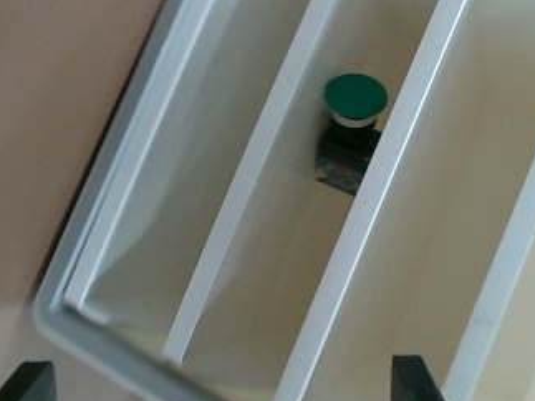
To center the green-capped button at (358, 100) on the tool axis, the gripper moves 0.063 meters to the right and 0.064 meters up.
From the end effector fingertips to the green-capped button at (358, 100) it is 0.236 meters.
